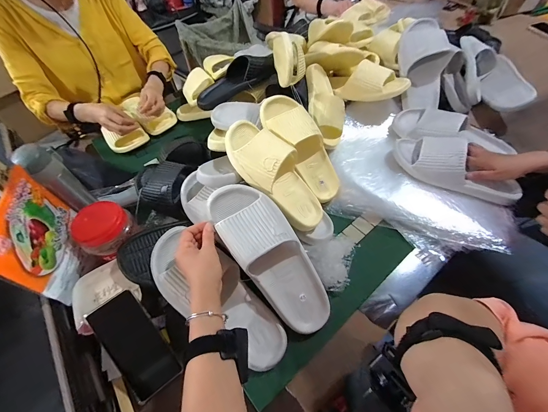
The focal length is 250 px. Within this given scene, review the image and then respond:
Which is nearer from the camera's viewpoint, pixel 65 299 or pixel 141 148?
pixel 65 299

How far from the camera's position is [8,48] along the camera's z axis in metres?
0.716

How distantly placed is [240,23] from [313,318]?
5.085 ft

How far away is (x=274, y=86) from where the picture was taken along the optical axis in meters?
0.613

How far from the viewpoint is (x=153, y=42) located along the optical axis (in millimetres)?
867

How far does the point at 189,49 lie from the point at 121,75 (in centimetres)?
50.4

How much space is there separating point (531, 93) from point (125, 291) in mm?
1020

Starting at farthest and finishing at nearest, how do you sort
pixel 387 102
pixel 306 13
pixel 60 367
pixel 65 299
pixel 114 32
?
pixel 306 13 > pixel 114 32 > pixel 387 102 > pixel 65 299 > pixel 60 367

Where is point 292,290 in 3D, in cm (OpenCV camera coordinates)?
(3.1, 14.4, 44.0)

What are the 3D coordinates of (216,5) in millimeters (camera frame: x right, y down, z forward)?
(-507, -1753, 2179)

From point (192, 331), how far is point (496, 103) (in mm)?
931

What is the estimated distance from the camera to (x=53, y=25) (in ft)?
2.409

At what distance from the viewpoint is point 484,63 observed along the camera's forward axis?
755mm

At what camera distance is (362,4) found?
1.002 metres

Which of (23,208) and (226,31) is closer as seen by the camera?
(23,208)

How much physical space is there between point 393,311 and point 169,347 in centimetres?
40.0

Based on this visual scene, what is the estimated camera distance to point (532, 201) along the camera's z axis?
0.631 m

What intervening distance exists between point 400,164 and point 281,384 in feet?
1.651

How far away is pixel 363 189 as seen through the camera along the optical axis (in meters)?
0.582

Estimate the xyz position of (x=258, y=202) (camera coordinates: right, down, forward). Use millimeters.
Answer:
(-26, -7, 438)

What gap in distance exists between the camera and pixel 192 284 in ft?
1.209

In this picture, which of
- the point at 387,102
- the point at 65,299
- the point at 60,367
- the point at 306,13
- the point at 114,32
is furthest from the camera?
the point at 306,13

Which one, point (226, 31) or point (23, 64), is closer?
point (23, 64)
